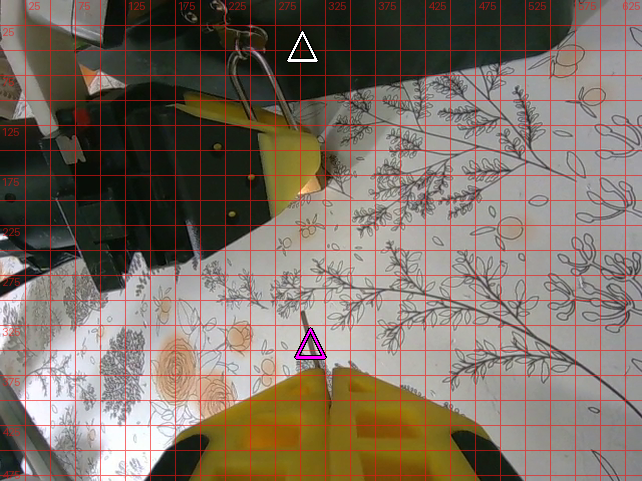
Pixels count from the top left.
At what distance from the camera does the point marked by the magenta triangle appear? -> 18.7 cm
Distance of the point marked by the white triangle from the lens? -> 17.1 cm
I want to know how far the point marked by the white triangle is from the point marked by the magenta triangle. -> 13.5 cm
